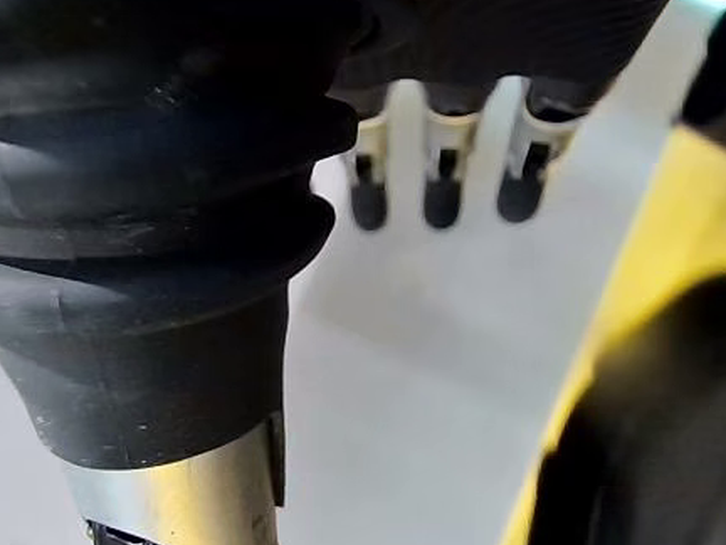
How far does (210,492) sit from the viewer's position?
0.073 meters

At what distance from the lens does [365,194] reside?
0.176 metres

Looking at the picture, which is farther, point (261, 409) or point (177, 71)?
point (261, 409)

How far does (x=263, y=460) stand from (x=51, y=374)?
3.3 cm

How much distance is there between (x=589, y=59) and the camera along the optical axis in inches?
3.66

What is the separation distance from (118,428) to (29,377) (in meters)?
0.012

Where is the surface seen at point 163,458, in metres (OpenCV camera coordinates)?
(-0.027, 0.025, 0.069)

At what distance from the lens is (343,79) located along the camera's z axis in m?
0.104

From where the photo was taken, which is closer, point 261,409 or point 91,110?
point 91,110

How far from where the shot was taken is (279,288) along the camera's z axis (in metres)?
0.071

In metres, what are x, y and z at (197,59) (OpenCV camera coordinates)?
(-0.016, -0.021, 0.052)

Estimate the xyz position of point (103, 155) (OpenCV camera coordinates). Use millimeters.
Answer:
(-25, -11, 51)

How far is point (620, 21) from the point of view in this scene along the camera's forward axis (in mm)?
84

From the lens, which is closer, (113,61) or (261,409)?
(113,61)

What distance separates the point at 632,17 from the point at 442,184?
9.0 cm

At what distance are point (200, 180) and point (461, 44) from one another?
2.24 inches

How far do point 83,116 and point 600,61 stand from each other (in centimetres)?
8.6

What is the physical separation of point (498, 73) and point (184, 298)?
73 millimetres

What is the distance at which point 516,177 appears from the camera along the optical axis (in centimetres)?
16.3

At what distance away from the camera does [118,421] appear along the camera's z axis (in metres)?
0.066

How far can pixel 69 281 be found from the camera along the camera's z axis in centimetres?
5.7
